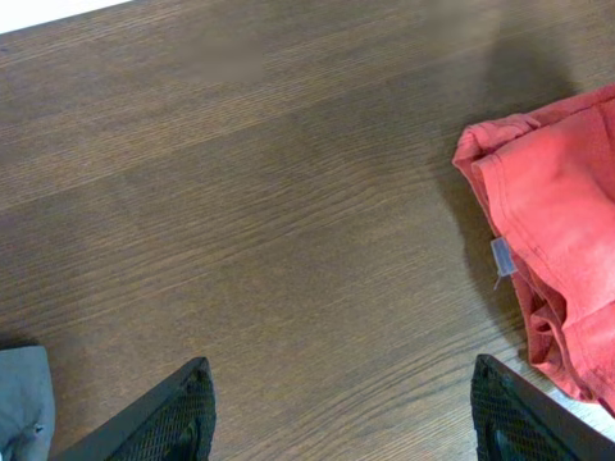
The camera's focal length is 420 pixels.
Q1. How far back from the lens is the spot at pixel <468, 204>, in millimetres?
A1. 360 millimetres

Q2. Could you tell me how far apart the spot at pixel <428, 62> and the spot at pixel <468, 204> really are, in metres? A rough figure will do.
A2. 0.14 metres

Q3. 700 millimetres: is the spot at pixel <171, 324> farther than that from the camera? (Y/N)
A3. N

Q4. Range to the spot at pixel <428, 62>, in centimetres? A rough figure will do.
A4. 38 centimetres

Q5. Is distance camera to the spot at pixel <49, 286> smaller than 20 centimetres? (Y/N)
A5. N

